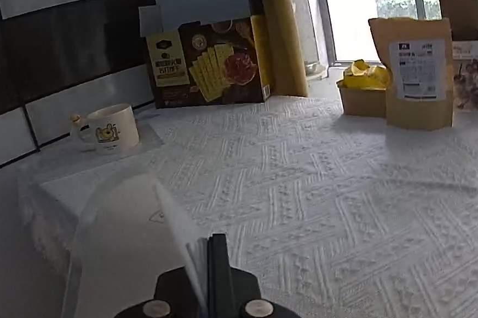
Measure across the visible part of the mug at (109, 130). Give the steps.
Physical size ≈ 9.9 cm
Edge pixels: (90, 136), (135, 123)
Size in the image = √((135 − 90)² + (136 − 123)²) = 47 px
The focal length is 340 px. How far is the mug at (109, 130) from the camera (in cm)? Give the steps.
Depth = focal length × physical size / size in the image = 340 × 9.9 / 47 = 71.6 cm
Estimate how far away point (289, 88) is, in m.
0.858
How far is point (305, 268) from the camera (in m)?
0.267
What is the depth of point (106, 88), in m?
0.971
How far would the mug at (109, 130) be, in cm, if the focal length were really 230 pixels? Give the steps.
Depth = focal length × physical size / size in the image = 230 × 9.9 / 47 = 48.4 cm
